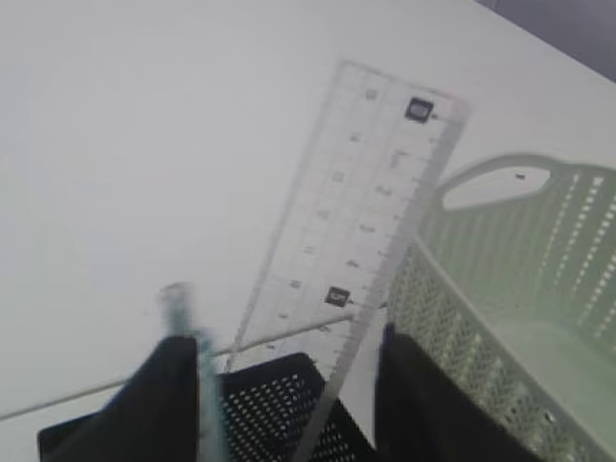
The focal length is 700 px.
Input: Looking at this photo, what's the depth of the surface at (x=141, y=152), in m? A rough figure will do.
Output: 0.45 meters
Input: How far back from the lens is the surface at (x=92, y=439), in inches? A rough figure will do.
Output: 3 inches
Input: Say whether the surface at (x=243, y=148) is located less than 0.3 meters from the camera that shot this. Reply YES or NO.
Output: NO
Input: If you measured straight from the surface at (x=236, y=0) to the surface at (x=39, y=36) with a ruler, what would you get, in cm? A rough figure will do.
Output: 21 centimeters
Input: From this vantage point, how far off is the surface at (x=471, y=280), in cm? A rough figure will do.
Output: 36 centimeters
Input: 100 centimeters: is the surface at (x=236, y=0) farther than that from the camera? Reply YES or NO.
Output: NO
